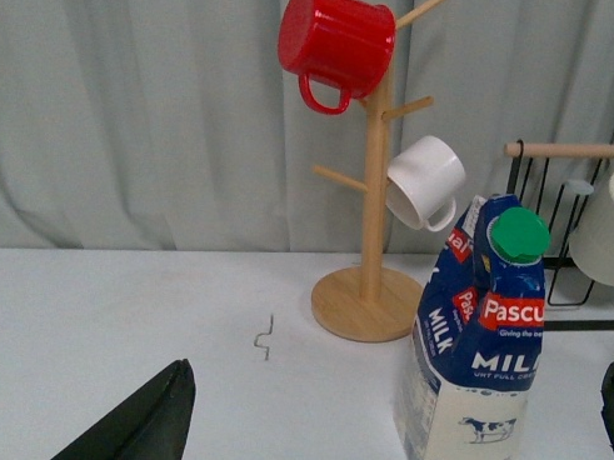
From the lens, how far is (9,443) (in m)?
0.408

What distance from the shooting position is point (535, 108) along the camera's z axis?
1.722 feet

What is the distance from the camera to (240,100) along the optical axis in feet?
1.751

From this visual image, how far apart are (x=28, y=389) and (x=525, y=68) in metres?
0.569

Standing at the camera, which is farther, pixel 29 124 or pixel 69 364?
pixel 29 124

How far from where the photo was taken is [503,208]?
0.279m

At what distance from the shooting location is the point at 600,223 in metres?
0.441

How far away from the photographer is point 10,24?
0.496 metres

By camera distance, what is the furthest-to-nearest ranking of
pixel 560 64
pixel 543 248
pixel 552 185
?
pixel 552 185, pixel 560 64, pixel 543 248

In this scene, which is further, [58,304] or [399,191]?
[58,304]

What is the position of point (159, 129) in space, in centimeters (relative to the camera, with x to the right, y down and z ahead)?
(-15.5, -10.5, 54.6)

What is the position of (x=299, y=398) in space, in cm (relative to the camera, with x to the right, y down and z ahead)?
(-0.6, 14.9, 43.6)

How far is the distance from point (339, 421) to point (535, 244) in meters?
0.236

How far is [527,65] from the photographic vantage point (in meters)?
0.500

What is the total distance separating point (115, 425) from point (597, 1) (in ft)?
1.763

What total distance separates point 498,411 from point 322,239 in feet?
1.190

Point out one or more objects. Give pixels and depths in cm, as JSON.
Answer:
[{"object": "milk", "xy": [475, 353], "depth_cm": 27.5}]

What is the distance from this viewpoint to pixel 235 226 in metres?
0.628
